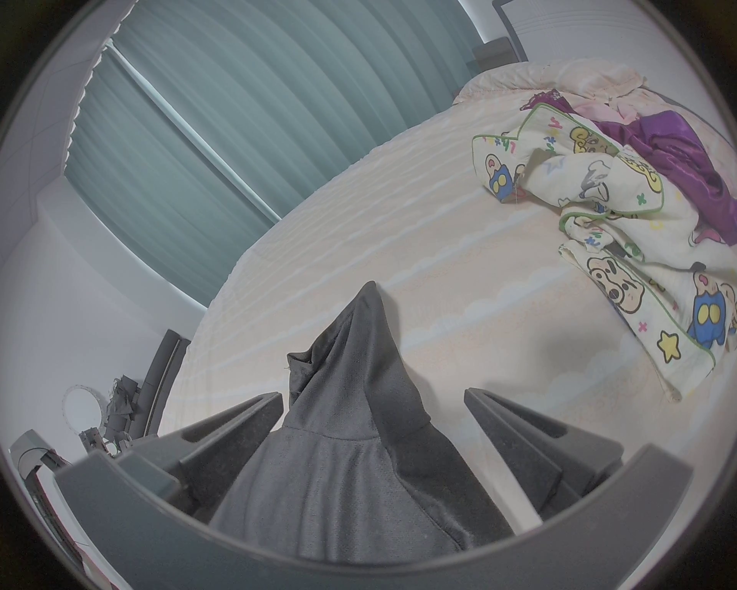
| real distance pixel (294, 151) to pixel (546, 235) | 1.42 meters |
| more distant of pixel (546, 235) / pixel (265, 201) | pixel (265, 201) |
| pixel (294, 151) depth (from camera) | 1.06 meters |
